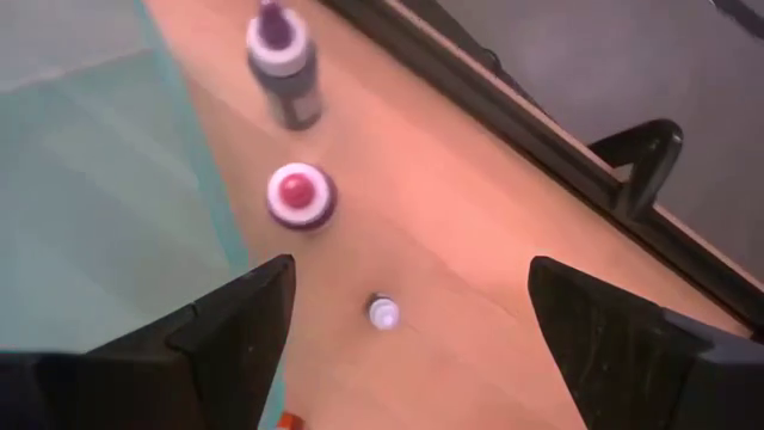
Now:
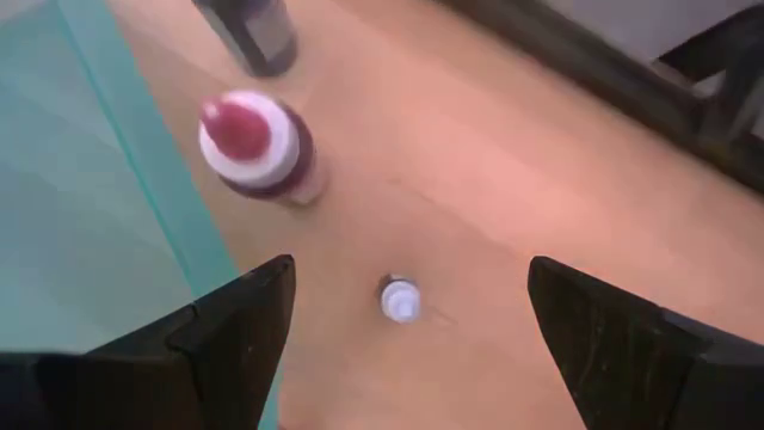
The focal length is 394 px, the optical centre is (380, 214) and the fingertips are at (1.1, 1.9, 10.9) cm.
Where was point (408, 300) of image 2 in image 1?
[390, 313]
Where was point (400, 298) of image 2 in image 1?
[384, 311]
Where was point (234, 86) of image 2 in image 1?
[273, 136]
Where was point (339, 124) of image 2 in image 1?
[349, 172]
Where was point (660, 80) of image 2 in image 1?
[589, 164]
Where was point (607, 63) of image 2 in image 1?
[551, 148]
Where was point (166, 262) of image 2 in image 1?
[215, 277]
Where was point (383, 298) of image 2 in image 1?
[371, 310]
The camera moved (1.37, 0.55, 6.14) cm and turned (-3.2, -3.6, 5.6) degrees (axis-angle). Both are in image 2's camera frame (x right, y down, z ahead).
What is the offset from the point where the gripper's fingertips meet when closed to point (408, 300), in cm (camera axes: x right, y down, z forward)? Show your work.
Same point in image 1: (390, 313)
Lens distortion: small
Without the rotation = (390, 313) rotated by (3.2, 3.6, -5.6) degrees = (423, 288)
Disparity in x = 423 - 408 = 15 px
Pixels from centre = 423 - 380 = 43 px
Depth = (focal length × move right - pixels from centre × move ahead) / disparity = (394 × 1.37 - 43 × 6.14) / 15 = (539.78 - 264.02) / 15 = 275.76 / 15 = 18.4 cm
Right of the camera = (x - centre x) × depth / focal length = (408 - 380) × 18.4 / 394 = 1.3 cm
Down from the camera = (y - centre y) × depth / focal length = (300 - 214) × 18.4 / 394 = 4.0 cm
Offset = (right, down, depth) - fingertips = (1.3, 4.0, 18.4) - (1.1, 1.9, 10.9) = (0.2, 2.1, 7.5) cm
Would the fingertips close on that exact spot? no
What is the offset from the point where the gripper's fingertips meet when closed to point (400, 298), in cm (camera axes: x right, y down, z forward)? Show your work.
Same point in image 1: (384, 311)
Lens distortion: small
Without the rotation = (384, 311) rotated by (3.2, 3.6, -5.6) degrees = (417, 286)
Disparity in x = 417 - 400 = 17 px
Pixels from centre = 417 - 380 = 37 px
Depth = (focal length × move right - pixels from centre × move ahead) / disparity = (394 × 1.37 - 37 × 6.14) / 17 = (539.78 - 227.18) / 17 = 312.6 / 17 = 18.4 cm
Right of the camera = (x - centre x) × depth / focal length = (400 - 380) × 18.4 / 394 = 0.9 cm
Down from the camera = (y - centre y) × depth / focal length = (298 - 214) × 18.4 / 394 = 3.9 cm
Offset = (right, down, depth) - fingertips = (0.9, 3.9, 18.4) - (1.1, 1.9, 10.9) = (-0.2, 2.0, 7.5) cm
Would the fingertips close on that exact spot? no
